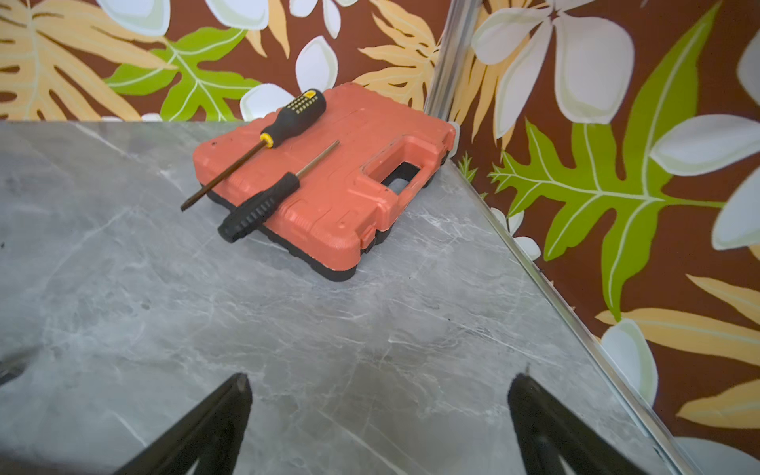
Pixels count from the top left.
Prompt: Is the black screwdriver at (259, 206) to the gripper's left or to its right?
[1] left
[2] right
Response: 1

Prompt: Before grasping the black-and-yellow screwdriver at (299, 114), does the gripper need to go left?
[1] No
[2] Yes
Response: 2

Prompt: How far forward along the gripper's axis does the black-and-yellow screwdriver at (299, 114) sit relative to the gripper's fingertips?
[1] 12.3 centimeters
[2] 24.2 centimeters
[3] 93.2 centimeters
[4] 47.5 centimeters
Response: 2

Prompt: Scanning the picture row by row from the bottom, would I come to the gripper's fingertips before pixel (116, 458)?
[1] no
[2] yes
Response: 1

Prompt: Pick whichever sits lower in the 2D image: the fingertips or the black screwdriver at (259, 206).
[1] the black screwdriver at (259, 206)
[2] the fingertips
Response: 2

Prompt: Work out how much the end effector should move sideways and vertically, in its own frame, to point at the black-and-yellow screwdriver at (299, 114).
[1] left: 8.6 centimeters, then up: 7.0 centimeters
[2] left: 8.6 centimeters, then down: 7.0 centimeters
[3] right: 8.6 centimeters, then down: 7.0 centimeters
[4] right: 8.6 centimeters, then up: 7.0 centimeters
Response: 1

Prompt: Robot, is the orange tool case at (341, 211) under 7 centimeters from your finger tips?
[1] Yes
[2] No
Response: 2

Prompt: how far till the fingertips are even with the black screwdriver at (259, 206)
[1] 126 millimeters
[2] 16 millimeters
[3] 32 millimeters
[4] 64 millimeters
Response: 1

